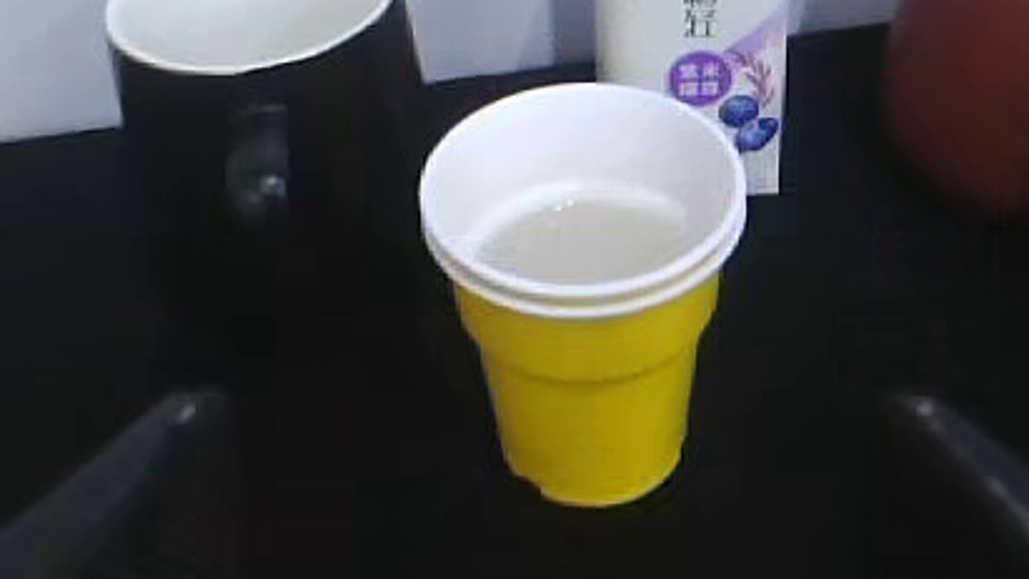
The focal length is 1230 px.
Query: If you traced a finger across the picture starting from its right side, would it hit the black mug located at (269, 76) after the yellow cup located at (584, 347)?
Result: yes
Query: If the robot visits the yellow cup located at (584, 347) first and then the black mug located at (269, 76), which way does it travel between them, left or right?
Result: left
